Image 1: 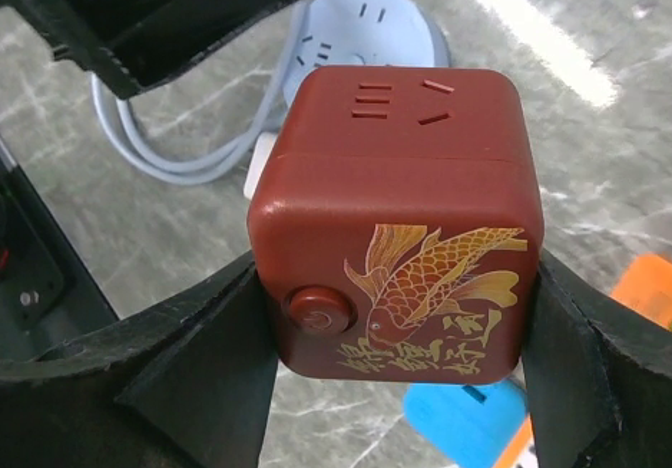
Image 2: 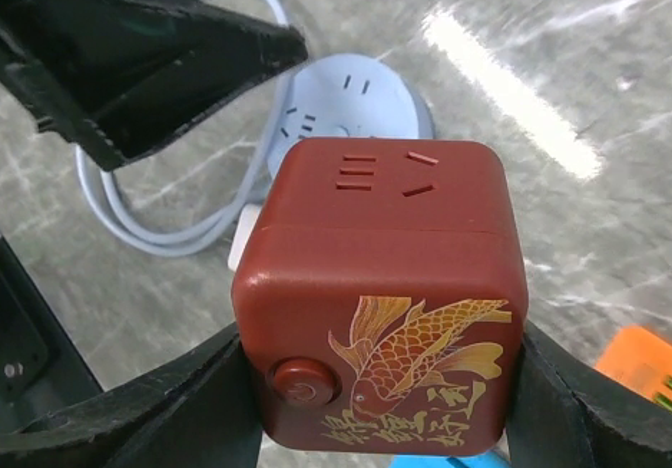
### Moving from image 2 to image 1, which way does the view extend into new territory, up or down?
down

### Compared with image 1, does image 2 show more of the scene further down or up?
up

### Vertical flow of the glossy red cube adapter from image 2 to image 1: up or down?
up

